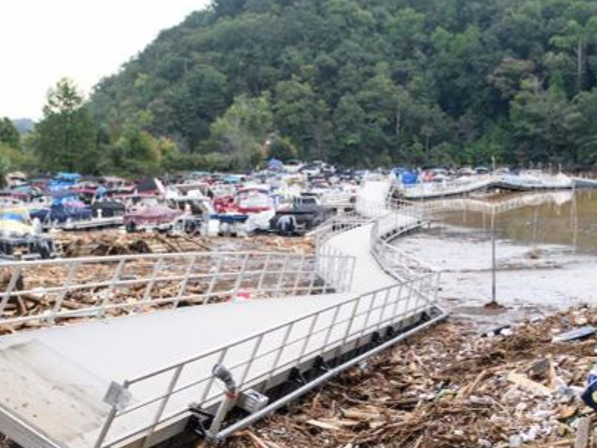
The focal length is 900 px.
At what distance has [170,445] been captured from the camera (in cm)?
1088

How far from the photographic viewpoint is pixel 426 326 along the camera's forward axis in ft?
72.8

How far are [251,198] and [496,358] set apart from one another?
41.5 m

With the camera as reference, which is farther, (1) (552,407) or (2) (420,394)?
(2) (420,394)

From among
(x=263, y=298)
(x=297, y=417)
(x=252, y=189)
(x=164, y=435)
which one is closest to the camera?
(x=164, y=435)

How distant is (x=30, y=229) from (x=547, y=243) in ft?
91.7

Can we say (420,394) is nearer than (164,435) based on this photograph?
No

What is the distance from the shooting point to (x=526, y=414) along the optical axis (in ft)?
40.3

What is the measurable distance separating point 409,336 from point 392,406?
19.5 feet

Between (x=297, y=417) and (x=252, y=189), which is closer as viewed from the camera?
(x=297, y=417)

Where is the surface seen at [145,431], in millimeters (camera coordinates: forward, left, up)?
(10259, 1735, -2363)

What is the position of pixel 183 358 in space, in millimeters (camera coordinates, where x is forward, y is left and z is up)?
(13269, 1674, -1989)

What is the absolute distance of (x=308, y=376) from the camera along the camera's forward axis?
589 inches

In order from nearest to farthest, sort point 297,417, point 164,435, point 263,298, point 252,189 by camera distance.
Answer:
point 164,435 → point 297,417 → point 263,298 → point 252,189

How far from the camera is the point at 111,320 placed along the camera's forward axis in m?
14.2

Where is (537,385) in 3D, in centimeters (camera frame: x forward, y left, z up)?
(1402, -380, -257)

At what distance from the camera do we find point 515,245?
49.3 meters

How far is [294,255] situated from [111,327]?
27.2 ft

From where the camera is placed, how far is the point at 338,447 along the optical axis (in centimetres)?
1230

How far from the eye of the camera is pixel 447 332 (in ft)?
73.5

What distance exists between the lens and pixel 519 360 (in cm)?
1671

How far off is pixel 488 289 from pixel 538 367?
54.0 feet

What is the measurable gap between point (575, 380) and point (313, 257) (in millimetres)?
10829
